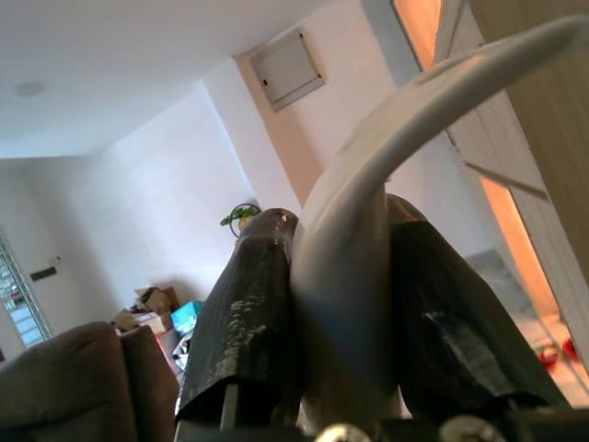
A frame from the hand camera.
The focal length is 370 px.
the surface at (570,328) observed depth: 101.8 cm
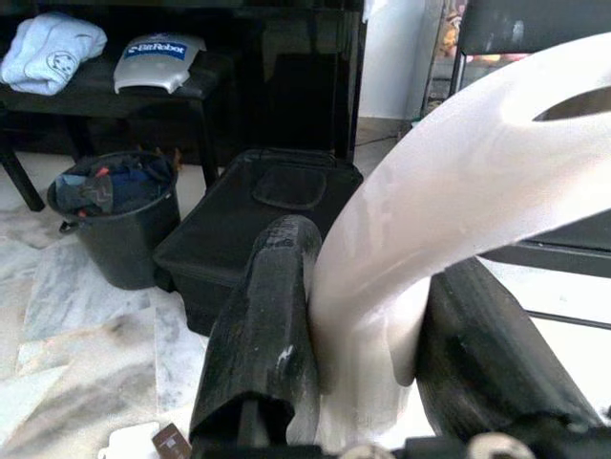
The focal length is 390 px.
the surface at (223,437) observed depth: 6.9 cm
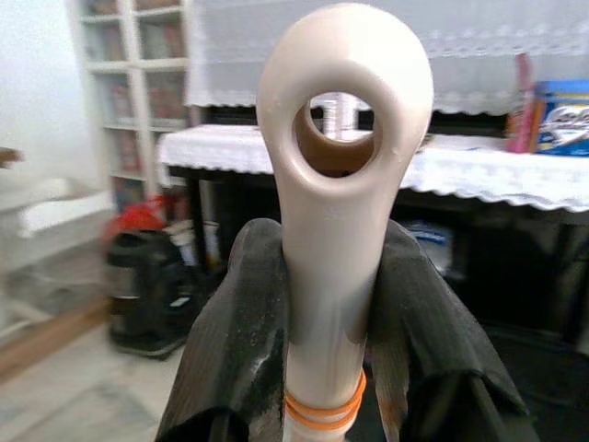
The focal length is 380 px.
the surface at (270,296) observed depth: 6.3 cm
